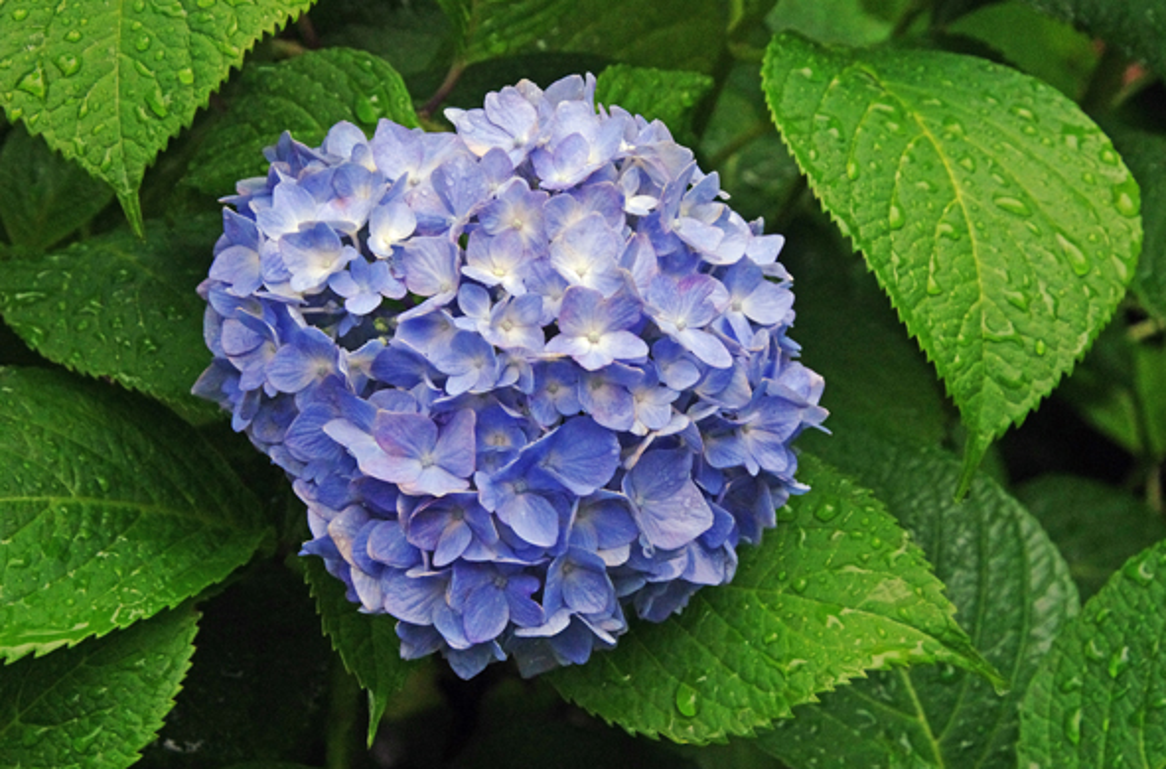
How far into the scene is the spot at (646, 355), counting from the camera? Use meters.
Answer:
0.400 meters.
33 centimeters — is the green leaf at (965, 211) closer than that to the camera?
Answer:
No.
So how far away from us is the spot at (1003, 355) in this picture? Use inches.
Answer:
17.0 inches.
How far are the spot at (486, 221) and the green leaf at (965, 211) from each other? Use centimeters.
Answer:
13.2 centimeters.
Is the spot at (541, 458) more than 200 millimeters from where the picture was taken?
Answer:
Yes.
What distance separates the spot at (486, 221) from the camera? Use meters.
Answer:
0.409 meters.
